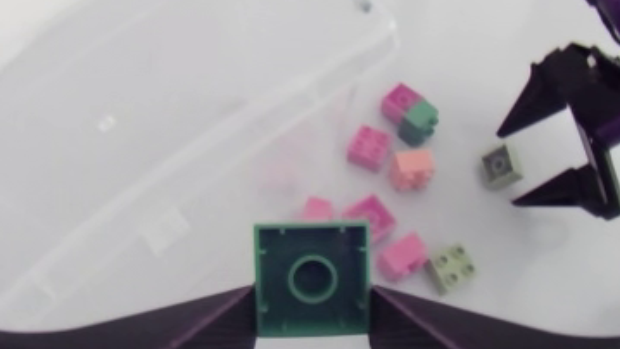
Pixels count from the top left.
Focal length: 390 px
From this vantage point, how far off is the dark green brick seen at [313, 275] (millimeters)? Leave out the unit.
103
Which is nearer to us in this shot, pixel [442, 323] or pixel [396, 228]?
pixel [442, 323]
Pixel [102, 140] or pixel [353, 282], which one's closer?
pixel [353, 282]
